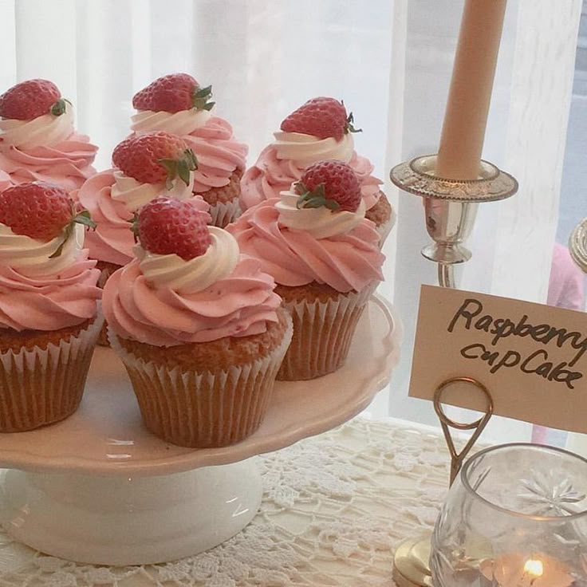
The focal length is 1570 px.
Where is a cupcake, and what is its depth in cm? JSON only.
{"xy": [195, 329], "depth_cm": 60.5}
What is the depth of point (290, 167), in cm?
71.1
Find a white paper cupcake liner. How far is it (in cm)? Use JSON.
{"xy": [202, 397], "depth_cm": 62.6}
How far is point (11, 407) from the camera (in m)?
0.632
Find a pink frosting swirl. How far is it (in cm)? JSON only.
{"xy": [191, 309], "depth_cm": 60.3}
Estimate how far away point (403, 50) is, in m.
0.798
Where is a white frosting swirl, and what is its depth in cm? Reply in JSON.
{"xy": [193, 267], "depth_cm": 60.5}
